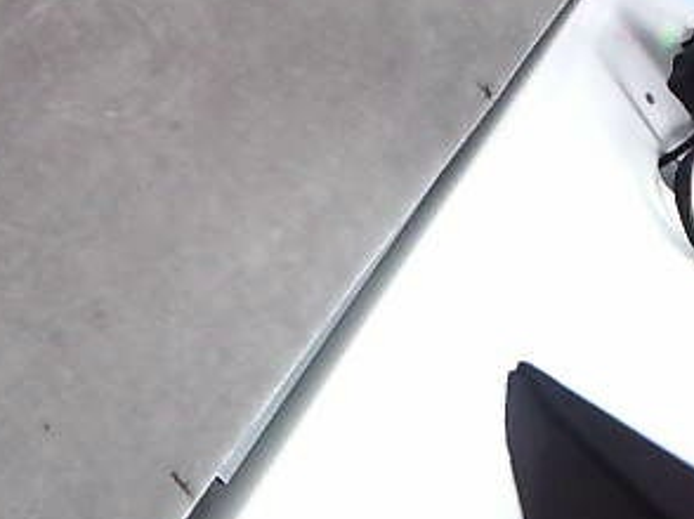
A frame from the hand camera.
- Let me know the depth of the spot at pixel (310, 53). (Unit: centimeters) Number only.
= 40.7
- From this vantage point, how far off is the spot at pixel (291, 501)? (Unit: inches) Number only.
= 13.7
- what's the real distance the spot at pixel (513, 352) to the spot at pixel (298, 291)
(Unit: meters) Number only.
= 0.097
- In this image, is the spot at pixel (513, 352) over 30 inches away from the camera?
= no
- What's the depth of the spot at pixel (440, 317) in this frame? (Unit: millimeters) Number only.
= 408
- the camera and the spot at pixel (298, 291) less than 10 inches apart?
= no
